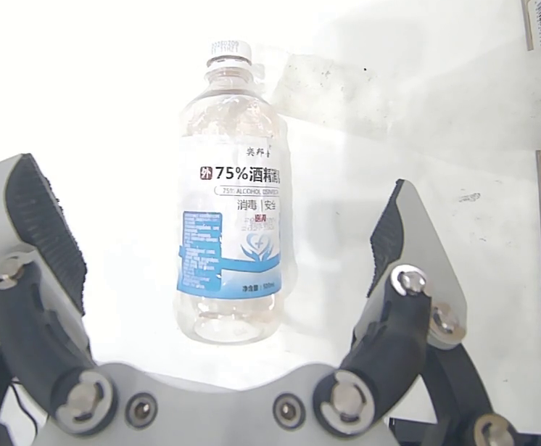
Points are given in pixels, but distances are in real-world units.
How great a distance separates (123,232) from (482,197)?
0.25 meters

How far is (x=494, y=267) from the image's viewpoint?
0.794 feet

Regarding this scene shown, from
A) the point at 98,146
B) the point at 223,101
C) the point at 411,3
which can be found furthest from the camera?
the point at 98,146

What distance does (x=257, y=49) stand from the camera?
0.784 feet

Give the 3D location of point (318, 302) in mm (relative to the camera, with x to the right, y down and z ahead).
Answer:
(32, 54, 255)

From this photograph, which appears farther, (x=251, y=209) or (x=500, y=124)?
(x=500, y=124)

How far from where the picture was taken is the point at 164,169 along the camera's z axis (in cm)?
25.4

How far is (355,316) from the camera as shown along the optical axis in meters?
0.25

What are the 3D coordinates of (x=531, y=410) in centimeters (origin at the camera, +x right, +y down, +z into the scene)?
(16.6, 11.9, 25.0)

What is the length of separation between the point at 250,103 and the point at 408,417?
0.748ft

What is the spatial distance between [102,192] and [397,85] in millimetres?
231

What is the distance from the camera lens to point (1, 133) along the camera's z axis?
0.26 m

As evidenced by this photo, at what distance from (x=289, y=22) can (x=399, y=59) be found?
0.263ft

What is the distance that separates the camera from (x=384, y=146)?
0.786 feet

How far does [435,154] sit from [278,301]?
0.14m

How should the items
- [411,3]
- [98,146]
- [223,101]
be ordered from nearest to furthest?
[223,101], [411,3], [98,146]

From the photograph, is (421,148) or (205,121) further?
(421,148)

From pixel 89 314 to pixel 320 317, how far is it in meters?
0.18

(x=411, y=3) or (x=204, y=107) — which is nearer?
(x=204, y=107)

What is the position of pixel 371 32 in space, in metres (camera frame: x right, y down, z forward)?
(0.071, -0.131, 0.231)

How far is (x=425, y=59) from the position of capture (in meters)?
0.23

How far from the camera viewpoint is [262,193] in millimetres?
195

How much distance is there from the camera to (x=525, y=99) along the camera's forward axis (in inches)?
8.98
